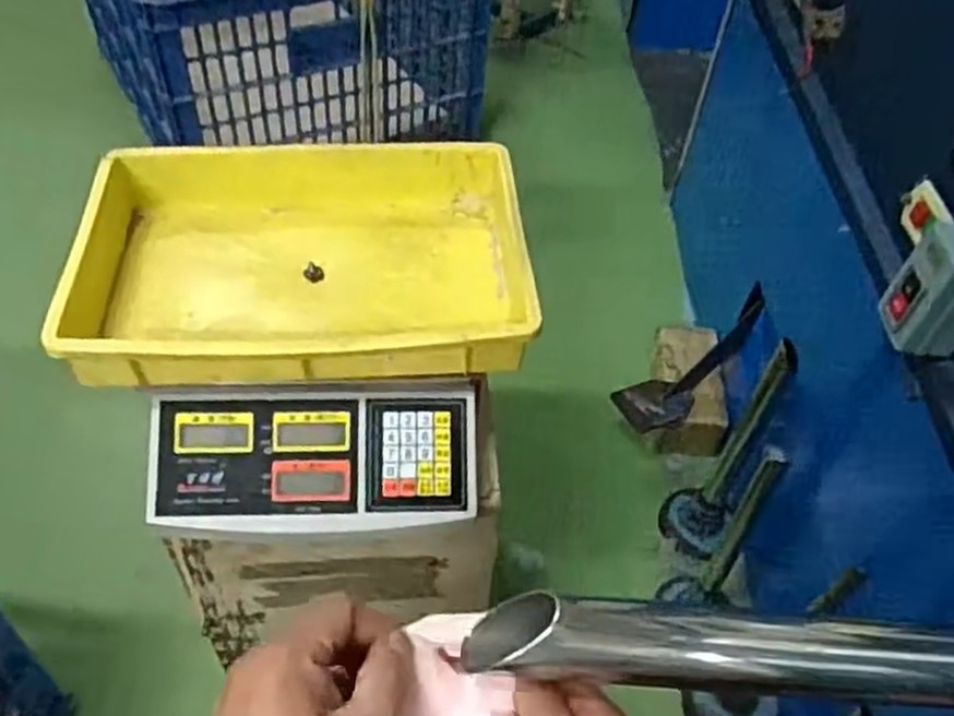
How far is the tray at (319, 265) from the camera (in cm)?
68.0
